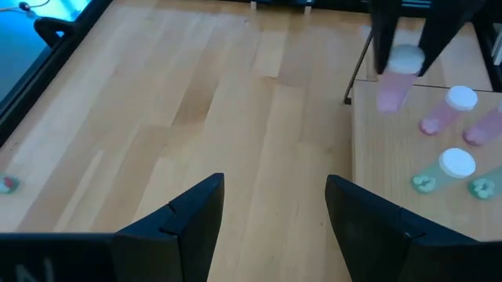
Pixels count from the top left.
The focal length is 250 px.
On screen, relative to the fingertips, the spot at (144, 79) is higher.
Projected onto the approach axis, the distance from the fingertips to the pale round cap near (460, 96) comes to 15.7 cm.
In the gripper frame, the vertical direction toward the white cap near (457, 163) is down.
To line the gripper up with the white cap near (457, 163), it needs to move 16.9 cm right.
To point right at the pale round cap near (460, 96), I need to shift 19.8 cm right and 1.3 cm up.
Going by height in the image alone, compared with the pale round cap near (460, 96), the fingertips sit lower.
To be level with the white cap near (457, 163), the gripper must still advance 10.6 cm.
